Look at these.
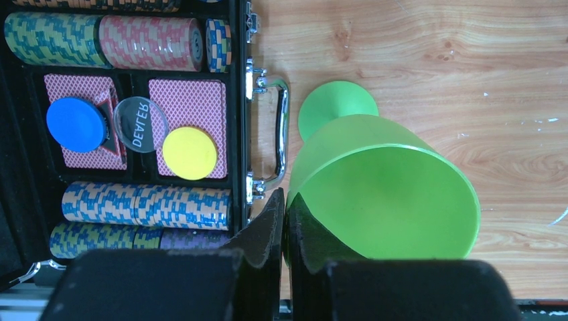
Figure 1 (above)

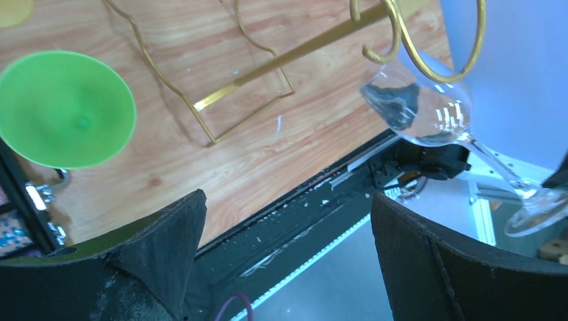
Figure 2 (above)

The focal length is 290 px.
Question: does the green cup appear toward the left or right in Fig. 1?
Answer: Right

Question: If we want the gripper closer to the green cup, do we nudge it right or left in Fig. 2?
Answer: Left

